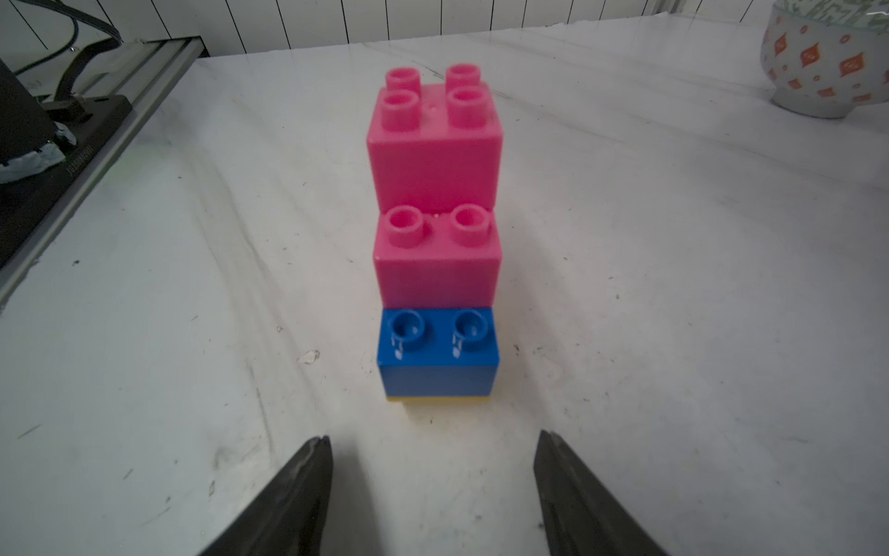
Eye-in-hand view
left-right and up-down from the gripper axis to the pink plastic cube @ x=436, y=253: Right 0.00 metres, up 0.06 metres
shift to point the gripper at the blue cube @ x=436, y=356: Right 0.00 metres, up 0.03 metres
